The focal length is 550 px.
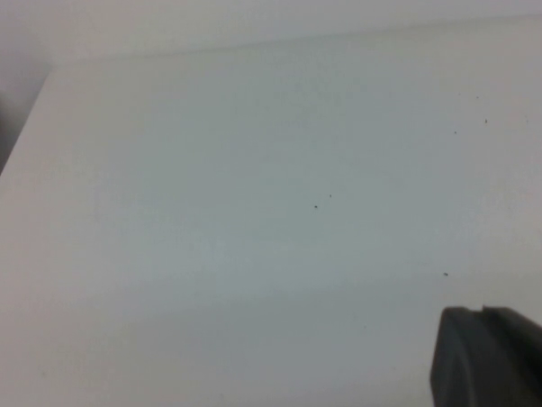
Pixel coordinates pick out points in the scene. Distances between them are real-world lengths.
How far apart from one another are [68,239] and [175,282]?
91 millimetres

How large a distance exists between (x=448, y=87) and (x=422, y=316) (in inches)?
9.59

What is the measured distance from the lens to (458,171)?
1.226ft

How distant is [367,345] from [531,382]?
197mm

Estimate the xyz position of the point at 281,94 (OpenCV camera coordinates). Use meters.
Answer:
(0.009, -0.096, 0.485)

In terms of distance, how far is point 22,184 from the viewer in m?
0.424

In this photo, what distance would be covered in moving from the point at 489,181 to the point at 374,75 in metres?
0.172

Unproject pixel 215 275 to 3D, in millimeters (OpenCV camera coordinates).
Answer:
(-33, 43, 326)

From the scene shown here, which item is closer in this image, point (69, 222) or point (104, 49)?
point (69, 222)

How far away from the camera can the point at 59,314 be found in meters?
0.316

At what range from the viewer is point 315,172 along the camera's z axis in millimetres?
393

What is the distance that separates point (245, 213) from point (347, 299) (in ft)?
0.327

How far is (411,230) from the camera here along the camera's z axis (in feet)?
1.100

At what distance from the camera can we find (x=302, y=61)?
1.737 feet

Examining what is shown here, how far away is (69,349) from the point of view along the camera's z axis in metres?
0.296

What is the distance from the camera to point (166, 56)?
573 mm

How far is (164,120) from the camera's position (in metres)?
0.474

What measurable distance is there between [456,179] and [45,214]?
28.5 centimetres

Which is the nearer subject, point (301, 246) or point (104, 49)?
point (301, 246)

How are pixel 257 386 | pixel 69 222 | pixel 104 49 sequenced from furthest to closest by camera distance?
pixel 104 49, pixel 69 222, pixel 257 386

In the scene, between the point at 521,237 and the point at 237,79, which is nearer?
the point at 521,237

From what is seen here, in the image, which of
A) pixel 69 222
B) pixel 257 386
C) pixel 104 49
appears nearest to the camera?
pixel 257 386

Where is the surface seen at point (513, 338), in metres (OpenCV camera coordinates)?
(0.043, 0.024, 0.098)
